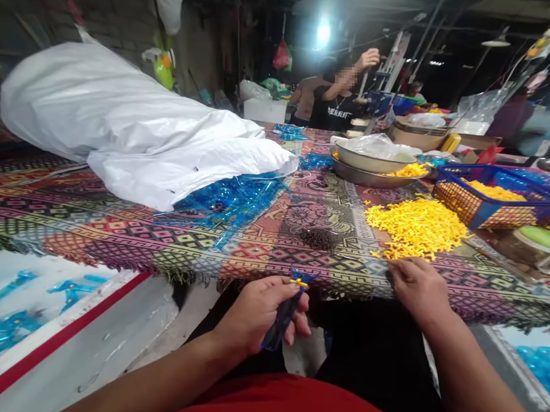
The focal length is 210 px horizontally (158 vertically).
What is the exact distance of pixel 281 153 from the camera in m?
0.596

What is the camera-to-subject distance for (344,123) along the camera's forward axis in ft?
4.909

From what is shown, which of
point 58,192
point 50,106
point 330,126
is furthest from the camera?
point 330,126

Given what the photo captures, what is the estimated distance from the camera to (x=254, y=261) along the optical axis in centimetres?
38.1

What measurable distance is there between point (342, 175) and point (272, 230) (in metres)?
0.419

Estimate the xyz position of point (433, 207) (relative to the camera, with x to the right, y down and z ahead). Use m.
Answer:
(0.441, 0.006, 0.557)

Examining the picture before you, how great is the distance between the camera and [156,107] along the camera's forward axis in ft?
1.690

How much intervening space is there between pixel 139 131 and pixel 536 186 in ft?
3.179

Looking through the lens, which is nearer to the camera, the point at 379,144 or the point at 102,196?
the point at 102,196

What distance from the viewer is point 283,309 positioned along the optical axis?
27.1 cm

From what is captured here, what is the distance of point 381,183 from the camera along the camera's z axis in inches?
25.57

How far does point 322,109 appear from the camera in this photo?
141.5 cm

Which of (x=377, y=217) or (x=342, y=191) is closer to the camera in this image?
(x=377, y=217)

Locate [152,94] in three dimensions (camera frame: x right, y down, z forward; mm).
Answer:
(-328, -401, 597)

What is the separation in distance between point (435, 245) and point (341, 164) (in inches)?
15.89

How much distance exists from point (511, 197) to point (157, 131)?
89.1 cm

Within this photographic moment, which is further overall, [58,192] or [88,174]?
[88,174]

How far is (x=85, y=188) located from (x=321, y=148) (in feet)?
3.034

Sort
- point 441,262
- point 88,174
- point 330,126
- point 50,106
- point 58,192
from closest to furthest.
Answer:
point 441,262, point 50,106, point 58,192, point 88,174, point 330,126

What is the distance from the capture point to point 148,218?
0.464 m

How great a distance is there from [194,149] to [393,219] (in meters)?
0.512

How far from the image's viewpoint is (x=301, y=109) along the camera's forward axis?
2163 mm

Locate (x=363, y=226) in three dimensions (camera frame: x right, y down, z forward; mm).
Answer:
(216, 65, 497)
